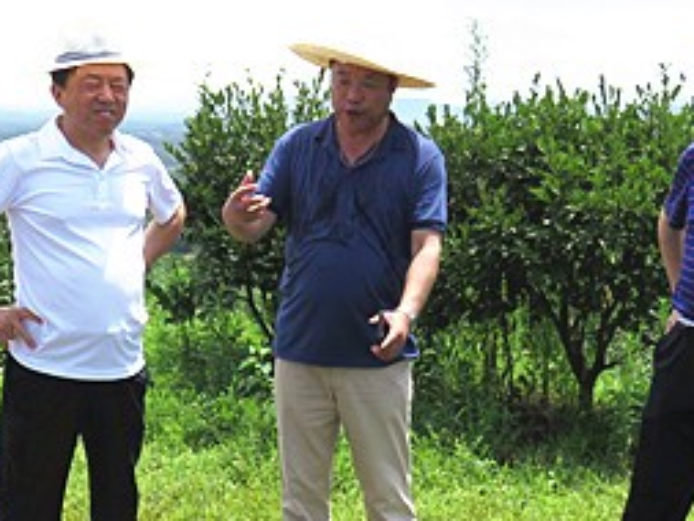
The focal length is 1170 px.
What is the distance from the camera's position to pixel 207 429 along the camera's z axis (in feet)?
22.1

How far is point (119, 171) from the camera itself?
381 centimetres

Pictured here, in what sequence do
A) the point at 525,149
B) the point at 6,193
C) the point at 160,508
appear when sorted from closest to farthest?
the point at 6,193 < the point at 160,508 < the point at 525,149

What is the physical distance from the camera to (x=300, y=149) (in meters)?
4.02

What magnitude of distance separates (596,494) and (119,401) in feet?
9.71

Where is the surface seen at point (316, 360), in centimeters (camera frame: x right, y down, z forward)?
(-10, 33, 385)

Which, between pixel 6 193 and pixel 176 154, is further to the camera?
pixel 176 154

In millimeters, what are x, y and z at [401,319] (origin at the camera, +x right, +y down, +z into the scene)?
(172, 185, 3645)

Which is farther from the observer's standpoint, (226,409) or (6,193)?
(226,409)

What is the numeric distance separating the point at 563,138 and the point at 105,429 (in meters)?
3.76

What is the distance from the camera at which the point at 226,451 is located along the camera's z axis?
635 centimetres

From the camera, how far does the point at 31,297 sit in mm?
3694

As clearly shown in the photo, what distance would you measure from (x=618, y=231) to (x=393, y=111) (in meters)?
2.68

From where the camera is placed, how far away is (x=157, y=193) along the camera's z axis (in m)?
4.02

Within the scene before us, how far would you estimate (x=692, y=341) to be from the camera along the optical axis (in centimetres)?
388

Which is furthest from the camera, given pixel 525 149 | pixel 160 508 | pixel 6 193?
pixel 525 149

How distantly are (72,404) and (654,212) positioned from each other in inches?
142

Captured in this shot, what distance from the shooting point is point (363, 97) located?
3788mm

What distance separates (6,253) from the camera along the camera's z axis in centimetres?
670

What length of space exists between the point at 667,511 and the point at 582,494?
1.83 metres

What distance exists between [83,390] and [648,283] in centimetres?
366

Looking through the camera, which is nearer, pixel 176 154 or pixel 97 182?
pixel 97 182

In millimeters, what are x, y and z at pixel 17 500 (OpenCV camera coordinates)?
(-1066, 780, 3804)
